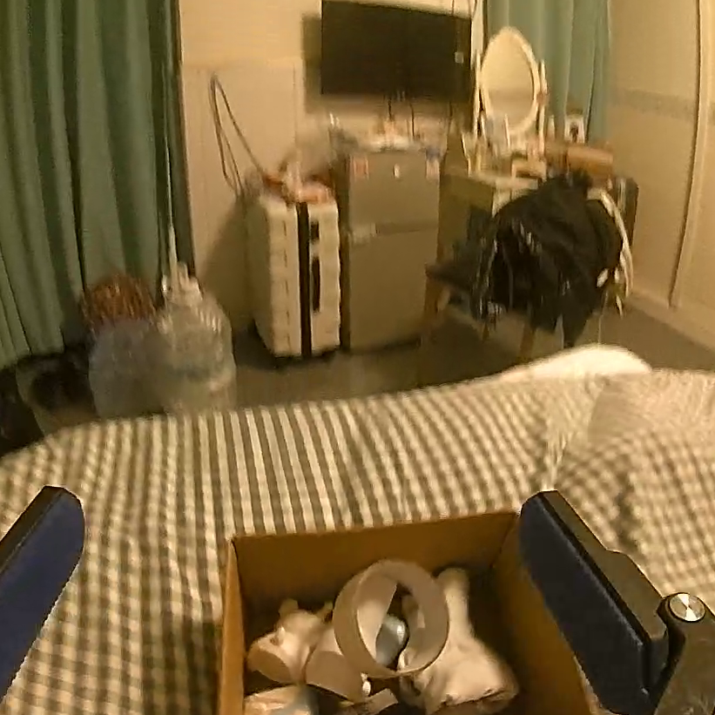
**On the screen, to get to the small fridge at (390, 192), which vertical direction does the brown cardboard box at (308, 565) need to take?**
up

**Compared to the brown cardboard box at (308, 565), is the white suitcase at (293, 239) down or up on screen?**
up

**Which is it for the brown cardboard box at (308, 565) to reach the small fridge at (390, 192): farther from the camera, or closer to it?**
farther

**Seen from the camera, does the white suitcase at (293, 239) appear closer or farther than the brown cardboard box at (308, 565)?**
farther

